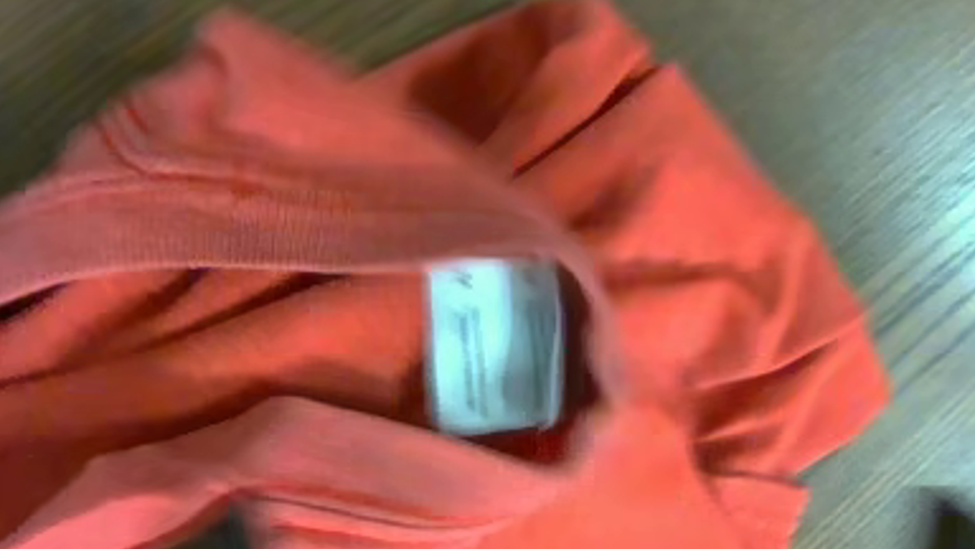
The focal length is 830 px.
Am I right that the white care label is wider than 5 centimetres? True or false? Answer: False
